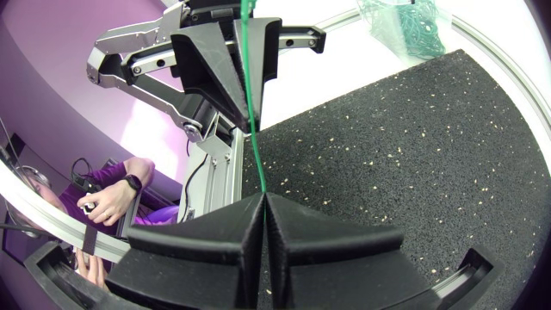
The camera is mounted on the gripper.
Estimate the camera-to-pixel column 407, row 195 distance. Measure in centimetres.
20.8
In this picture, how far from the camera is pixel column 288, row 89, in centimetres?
49.5
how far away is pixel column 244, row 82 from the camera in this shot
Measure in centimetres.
8.3
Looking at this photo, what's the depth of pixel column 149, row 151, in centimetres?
127.3
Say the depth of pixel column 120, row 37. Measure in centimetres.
22.2
